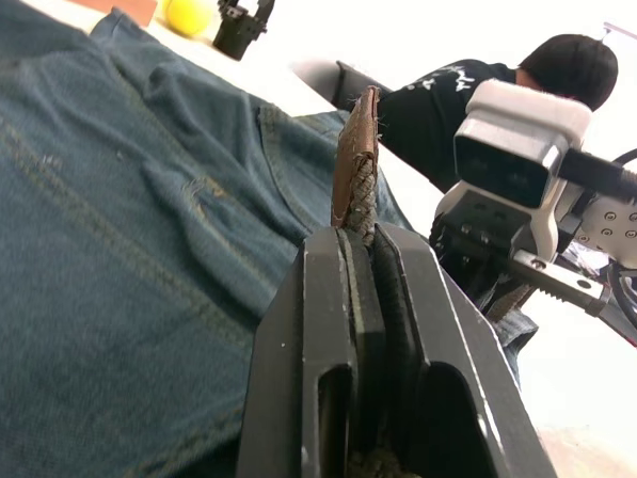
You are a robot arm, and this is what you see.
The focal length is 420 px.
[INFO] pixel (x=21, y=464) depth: 0.11 m
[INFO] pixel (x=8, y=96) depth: 0.24 m
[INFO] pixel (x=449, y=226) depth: 0.21 m
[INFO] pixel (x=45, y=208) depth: 0.19 m
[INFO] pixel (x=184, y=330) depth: 0.18 m
